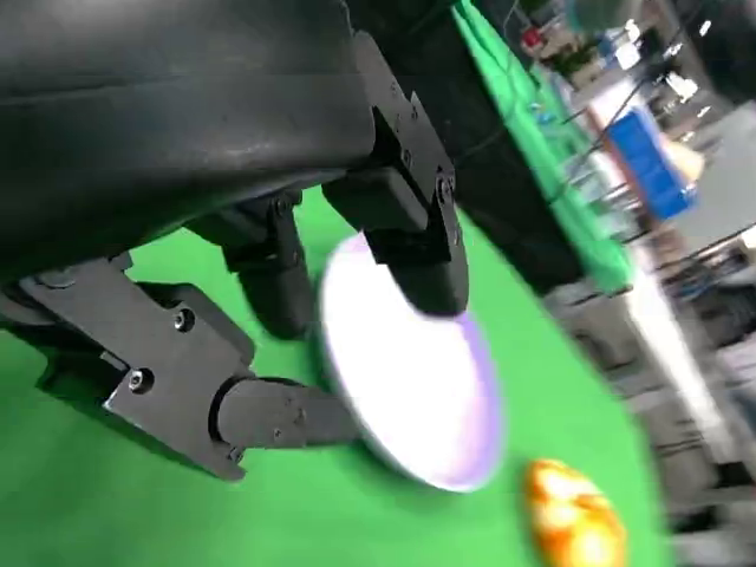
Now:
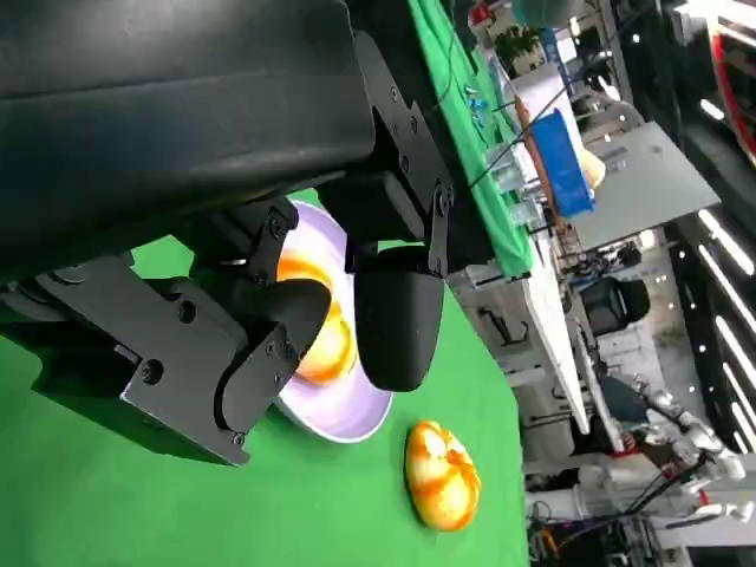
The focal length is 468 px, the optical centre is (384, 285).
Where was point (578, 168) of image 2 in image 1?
[666, 167]
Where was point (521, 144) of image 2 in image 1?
[599, 151]
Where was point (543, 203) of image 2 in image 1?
[635, 210]
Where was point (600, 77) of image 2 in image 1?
[672, 73]
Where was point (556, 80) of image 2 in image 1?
[625, 83]
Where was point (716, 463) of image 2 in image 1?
out of view
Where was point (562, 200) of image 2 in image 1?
[657, 202]
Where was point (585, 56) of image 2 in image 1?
[649, 58]
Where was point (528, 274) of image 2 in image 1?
[628, 288]
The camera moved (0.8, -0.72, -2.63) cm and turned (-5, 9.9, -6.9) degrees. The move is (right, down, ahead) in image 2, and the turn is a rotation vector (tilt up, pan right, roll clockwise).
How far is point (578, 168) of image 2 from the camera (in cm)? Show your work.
Match in image 1: (666, 167)
Lens distortion: small
Corrected for the turn = (666, 167) rotated by (5, -9.9, 6.9) degrees = (583, 163)
Shift in x = 583 − 578 = 5 px, too small to triangulate
Estimated depth ≈ 102.6 cm
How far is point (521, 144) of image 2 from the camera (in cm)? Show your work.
Match in image 1: (599, 151)
Lens distortion: small
Corrected for the turn = (599, 151) rotated by (5, -9.9, 6.9) degrees = (528, 137)
Shift in x = 528 − 521 = 7 px, too small to triangulate
Estimated depth ≈ 100.3 cm
